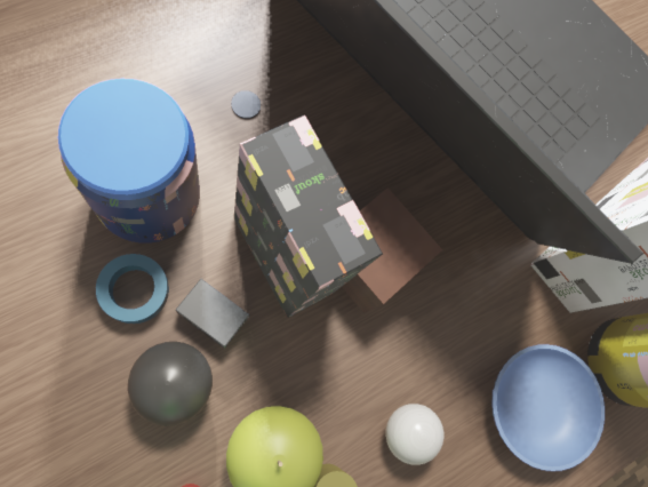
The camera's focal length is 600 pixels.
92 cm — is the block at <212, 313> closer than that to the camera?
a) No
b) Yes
b
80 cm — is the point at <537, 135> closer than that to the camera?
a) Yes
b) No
a
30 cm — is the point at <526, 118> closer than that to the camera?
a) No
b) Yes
a
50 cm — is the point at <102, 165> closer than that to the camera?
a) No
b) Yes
b
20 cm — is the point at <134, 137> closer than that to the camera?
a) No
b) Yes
a
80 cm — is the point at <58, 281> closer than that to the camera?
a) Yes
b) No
a
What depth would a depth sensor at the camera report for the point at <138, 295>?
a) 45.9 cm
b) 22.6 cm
a
